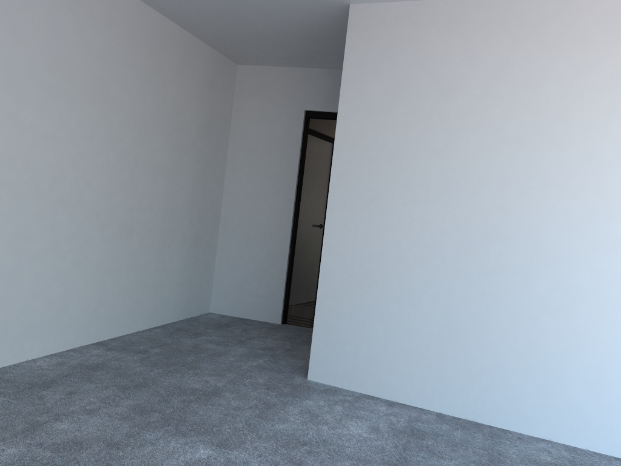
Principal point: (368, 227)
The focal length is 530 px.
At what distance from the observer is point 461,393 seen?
124 inches

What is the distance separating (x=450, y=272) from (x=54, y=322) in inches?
101

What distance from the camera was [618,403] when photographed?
2.83 metres

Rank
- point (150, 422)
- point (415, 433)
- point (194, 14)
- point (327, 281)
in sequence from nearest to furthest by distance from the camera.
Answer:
1. point (150, 422)
2. point (415, 433)
3. point (327, 281)
4. point (194, 14)

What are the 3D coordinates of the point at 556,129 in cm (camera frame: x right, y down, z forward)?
(105, -55, 300)

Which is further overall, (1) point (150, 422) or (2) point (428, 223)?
(2) point (428, 223)

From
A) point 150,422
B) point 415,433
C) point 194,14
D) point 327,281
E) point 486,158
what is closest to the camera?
point 150,422

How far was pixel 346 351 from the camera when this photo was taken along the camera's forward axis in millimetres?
3446

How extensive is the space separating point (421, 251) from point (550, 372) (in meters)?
1.00

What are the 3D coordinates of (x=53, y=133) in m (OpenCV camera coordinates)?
(-1.94, -0.58, 3.28)

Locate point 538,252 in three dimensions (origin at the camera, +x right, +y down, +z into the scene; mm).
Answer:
(955, 141, 3013)

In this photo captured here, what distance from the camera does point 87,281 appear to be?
3690 mm

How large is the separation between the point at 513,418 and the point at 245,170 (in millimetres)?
3478

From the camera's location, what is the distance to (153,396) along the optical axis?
2930mm

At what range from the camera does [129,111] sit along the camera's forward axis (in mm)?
3908

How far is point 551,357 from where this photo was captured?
297cm

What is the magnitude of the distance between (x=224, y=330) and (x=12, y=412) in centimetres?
217

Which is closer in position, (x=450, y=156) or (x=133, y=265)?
(x=450, y=156)

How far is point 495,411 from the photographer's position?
3.07 metres

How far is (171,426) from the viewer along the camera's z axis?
2.57 m

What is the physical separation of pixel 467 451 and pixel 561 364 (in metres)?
0.73

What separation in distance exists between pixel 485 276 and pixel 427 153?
2.71 ft
